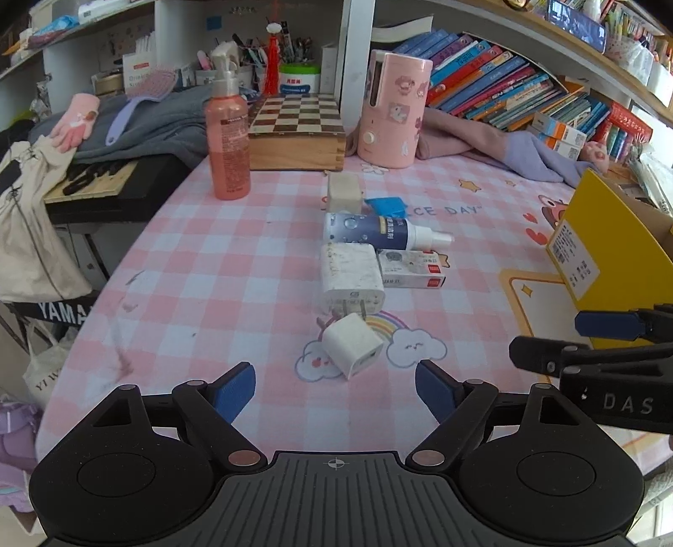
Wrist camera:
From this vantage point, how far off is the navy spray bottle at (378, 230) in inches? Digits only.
10
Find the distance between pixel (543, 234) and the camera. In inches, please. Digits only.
14
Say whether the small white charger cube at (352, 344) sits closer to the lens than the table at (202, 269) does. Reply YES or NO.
YES
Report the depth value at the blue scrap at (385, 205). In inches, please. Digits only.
12
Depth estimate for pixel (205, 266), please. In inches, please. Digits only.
10
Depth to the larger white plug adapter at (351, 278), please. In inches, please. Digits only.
9
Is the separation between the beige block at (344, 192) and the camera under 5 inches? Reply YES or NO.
NO
